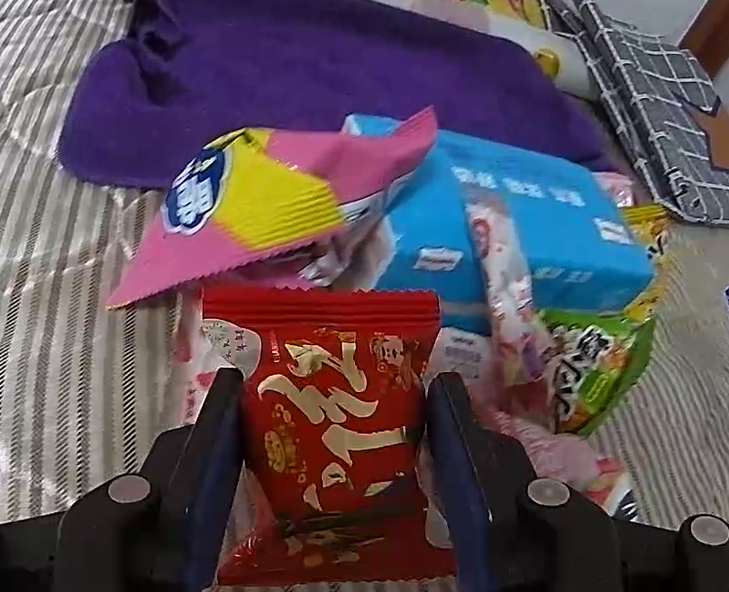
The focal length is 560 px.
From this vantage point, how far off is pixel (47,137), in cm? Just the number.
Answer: 24.2
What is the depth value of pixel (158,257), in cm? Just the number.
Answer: 18.9
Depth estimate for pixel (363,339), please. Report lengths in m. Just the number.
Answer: 0.110
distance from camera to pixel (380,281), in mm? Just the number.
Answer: 210
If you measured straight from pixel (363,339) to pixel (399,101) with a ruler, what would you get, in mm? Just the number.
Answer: 303
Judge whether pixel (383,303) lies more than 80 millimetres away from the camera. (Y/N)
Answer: Y
